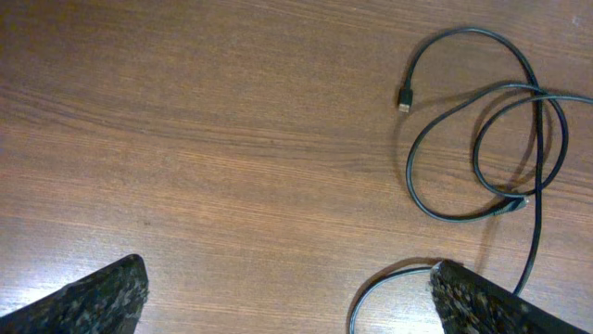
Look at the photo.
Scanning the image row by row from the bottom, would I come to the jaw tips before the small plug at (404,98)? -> Yes
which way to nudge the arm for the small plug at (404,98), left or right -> Right
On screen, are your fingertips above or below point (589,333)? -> Above
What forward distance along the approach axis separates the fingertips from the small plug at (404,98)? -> 277 mm
